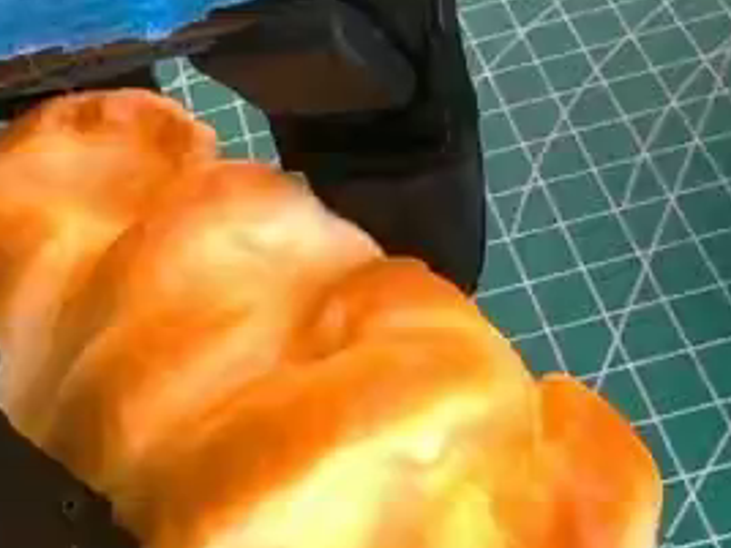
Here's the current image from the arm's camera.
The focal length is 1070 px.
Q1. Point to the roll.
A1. column 315, row 459

